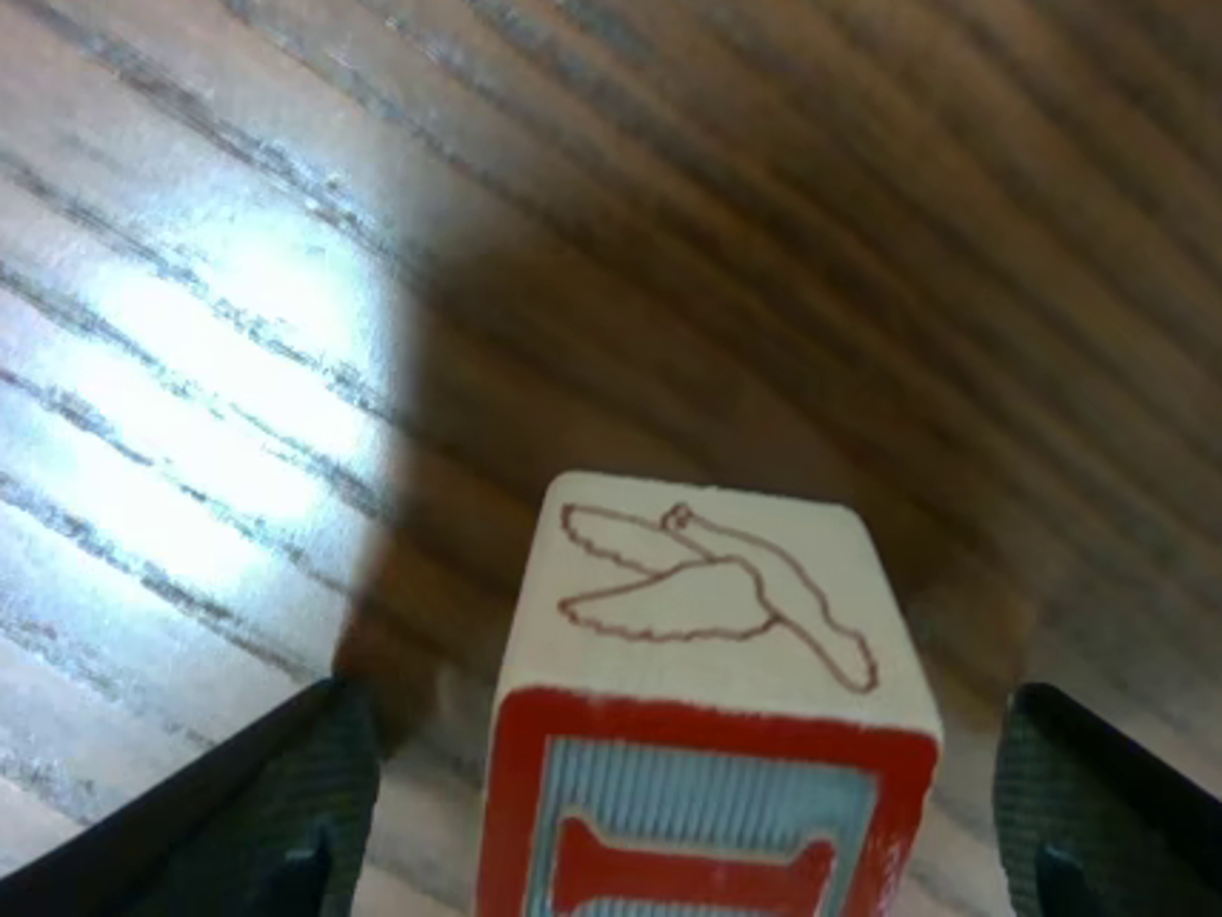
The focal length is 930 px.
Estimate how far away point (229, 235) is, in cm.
7.8
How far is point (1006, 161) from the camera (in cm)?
7.7
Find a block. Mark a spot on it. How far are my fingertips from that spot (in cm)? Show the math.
Where the fingertips would meet: pixel (669, 732), depth: about 9.5 cm
Block: pixel (718, 732), depth: about 6.0 cm
Ahead = object depth - fingertip depth = 6.0 - 9.5 = -3.5 cm
Right of the fingertips: about 0.4 cm
Down from the fingertips: about -1.3 cm
Total distance = sqrt(ahead^2 + right^2 + down^2) = sqrt((-3.5)^2 + 0.4^2 + (-1.3)^2) = 3.8 cm
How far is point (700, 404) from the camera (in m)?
0.08
